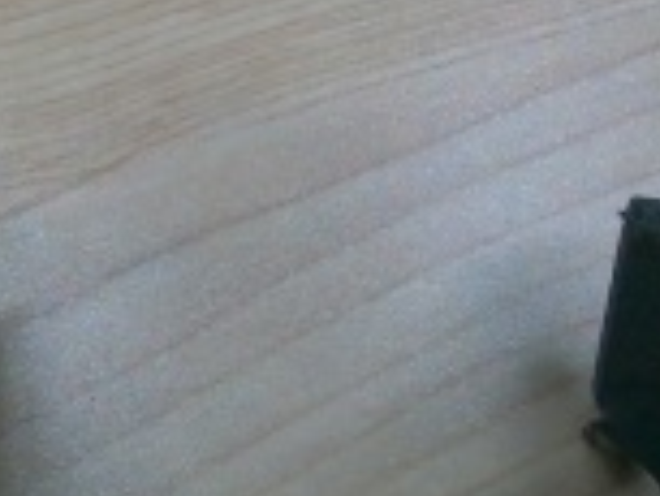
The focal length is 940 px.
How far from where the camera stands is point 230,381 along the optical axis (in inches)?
4.07

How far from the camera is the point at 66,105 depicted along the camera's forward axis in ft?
0.38

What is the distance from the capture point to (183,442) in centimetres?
10.0

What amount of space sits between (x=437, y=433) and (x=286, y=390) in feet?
0.06

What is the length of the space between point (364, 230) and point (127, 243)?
0.093 feet

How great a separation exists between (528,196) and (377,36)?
3.0cm

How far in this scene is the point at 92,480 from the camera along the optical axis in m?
0.10

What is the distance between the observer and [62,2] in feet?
0.41

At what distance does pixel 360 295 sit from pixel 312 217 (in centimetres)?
1.1

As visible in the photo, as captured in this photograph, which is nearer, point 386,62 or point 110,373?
point 110,373

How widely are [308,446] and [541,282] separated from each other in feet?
0.11

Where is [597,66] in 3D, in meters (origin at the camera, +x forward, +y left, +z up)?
(0.129, -0.035, 0.024)

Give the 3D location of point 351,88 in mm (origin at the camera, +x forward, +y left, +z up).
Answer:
(123, -2, 21)

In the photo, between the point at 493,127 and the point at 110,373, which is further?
the point at 493,127

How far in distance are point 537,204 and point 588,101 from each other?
18mm

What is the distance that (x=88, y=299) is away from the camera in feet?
0.35

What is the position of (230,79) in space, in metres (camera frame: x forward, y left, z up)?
(0.122, 0.013, 0.022)

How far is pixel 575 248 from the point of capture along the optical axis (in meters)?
0.12

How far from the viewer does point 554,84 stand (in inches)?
5.01

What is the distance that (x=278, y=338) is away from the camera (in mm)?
106
